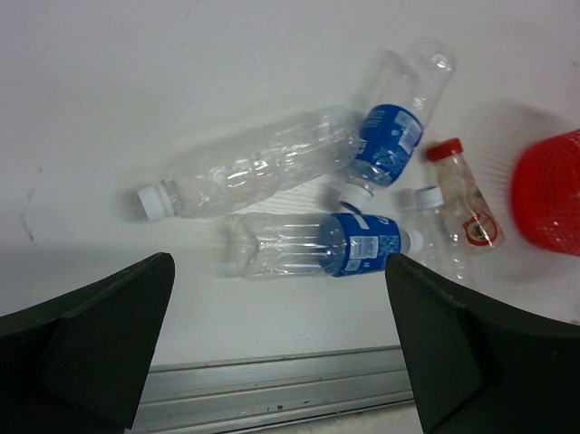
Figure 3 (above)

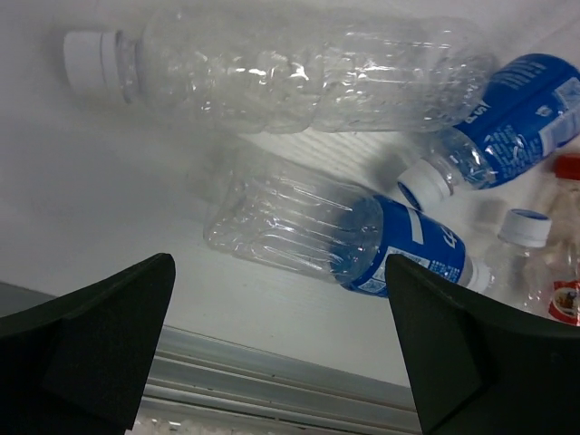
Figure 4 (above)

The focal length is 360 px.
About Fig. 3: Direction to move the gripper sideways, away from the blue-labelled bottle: left.
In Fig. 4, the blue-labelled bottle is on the right.
